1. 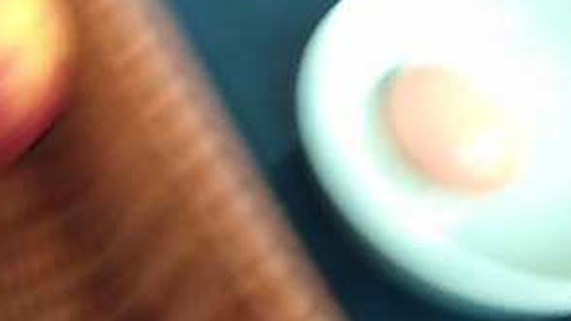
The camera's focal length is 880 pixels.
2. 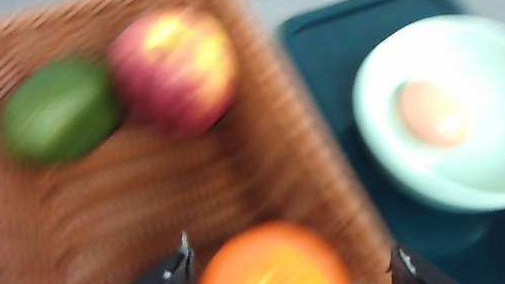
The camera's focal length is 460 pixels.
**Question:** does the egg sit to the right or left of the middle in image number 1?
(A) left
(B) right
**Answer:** (B) right

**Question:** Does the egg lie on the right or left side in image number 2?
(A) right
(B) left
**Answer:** (A) right

